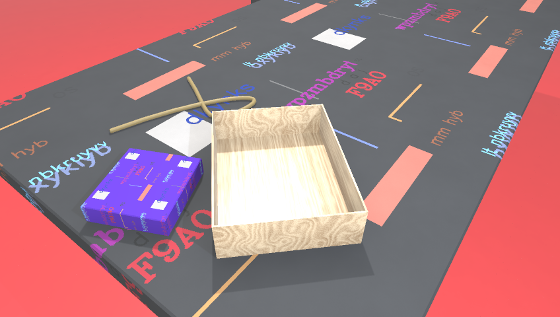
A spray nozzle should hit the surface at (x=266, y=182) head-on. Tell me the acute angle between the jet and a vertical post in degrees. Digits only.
0

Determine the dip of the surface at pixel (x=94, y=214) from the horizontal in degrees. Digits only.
90

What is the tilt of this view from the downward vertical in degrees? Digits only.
50

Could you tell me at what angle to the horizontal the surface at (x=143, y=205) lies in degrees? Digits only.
0

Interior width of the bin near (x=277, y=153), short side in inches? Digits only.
5

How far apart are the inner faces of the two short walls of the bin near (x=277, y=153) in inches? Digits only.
6

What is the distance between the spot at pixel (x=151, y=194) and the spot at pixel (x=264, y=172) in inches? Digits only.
5

